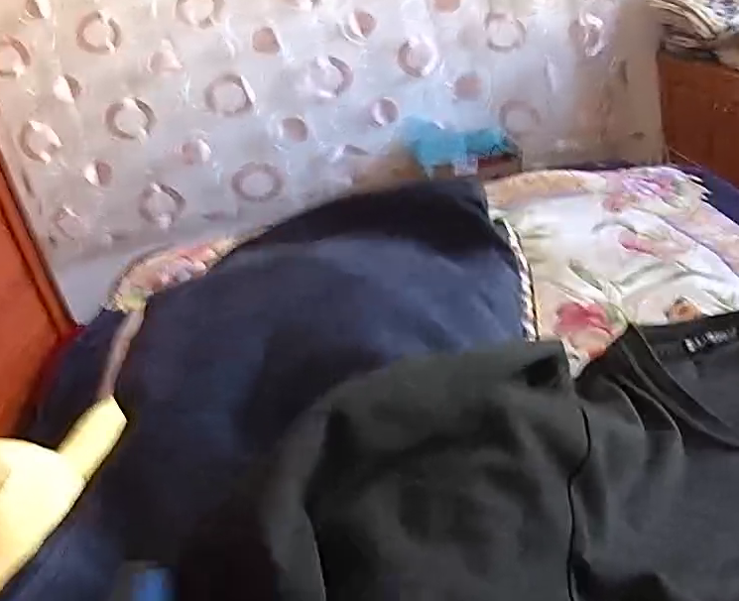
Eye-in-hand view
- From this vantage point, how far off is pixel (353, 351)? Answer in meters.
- about 0.198 meters
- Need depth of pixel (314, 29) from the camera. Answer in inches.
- about 70.2 inches
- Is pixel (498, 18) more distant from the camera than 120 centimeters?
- yep
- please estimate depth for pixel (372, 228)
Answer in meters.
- about 0.273 meters
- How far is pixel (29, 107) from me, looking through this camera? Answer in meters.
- about 1.677 meters
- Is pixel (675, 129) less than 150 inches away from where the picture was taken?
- yep
